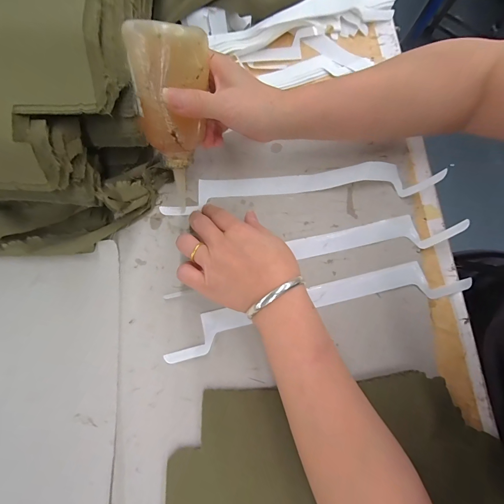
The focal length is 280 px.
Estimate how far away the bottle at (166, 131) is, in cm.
26.3
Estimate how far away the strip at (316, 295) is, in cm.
28.7
